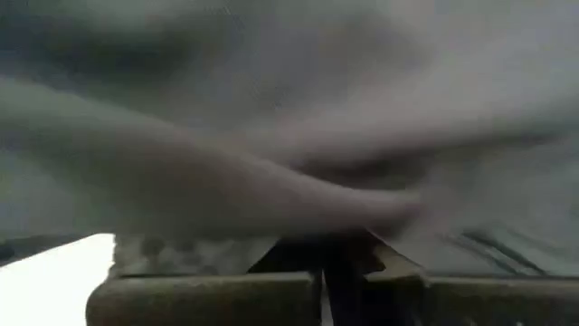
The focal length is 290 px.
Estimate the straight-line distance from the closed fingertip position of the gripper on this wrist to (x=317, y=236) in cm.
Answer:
3.3

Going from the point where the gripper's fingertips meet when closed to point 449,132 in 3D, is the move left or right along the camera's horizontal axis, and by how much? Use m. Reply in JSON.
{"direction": "right", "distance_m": 0.046}

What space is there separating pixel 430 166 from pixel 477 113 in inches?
0.98

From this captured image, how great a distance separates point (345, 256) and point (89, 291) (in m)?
0.163

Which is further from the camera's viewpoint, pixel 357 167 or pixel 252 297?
pixel 357 167

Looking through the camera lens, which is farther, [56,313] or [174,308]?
[56,313]

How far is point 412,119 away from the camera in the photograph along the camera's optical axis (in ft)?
0.339

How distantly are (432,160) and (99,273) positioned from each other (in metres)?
0.181

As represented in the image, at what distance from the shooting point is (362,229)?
0.083 meters

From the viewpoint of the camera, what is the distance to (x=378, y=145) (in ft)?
0.335

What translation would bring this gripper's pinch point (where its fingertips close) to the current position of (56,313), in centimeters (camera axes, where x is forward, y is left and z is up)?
(5.4, 14.2, -6.5)

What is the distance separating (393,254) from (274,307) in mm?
41

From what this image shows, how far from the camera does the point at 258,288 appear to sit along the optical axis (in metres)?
0.034

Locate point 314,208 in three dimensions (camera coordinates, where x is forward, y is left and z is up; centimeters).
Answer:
(8.3, -0.7, -1.3)

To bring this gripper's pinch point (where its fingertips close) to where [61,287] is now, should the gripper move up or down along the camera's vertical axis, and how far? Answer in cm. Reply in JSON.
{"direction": "down", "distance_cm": 5.2}

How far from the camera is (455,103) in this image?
10.6 cm

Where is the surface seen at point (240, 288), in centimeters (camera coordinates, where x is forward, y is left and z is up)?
(3.4, 0.6, -1.4)

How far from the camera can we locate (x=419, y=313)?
3.9cm

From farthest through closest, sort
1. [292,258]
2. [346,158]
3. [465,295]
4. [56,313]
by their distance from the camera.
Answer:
[56,313] > [346,158] > [292,258] > [465,295]

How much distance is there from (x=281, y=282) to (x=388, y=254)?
0.129 feet

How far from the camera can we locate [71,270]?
169mm

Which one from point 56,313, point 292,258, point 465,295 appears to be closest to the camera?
point 465,295

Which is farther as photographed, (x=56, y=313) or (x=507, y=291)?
(x=56, y=313)

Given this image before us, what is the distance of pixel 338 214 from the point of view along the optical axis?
0.084 m

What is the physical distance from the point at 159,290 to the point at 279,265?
0.098 feet

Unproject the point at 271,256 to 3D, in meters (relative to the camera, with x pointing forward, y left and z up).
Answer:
(0.064, 0.004, -0.020)

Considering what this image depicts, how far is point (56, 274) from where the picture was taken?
170 millimetres
